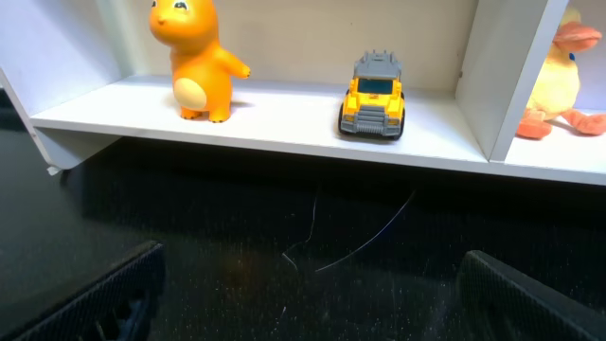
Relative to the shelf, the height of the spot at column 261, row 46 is five centimetres.
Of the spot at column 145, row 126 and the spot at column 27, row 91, the spot at column 27, row 91 is higher.
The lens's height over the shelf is fifteen centimetres.
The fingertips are six centimetres off the shelf.
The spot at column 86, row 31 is eight centimetres above the shelf.
